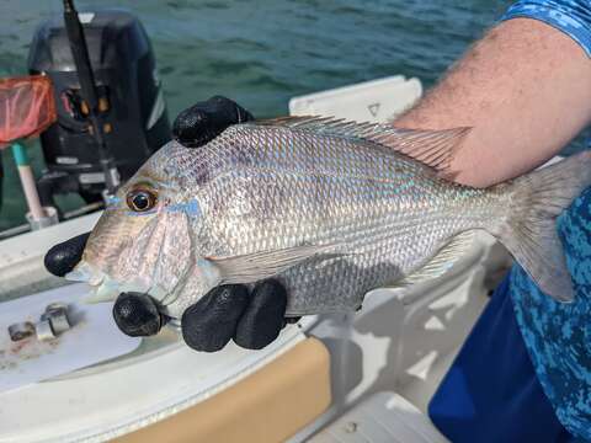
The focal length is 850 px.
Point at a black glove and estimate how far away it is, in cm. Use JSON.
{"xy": [222, 300], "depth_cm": 57.1}
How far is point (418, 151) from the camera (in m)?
0.635
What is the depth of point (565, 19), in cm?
63.6
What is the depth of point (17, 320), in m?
0.729
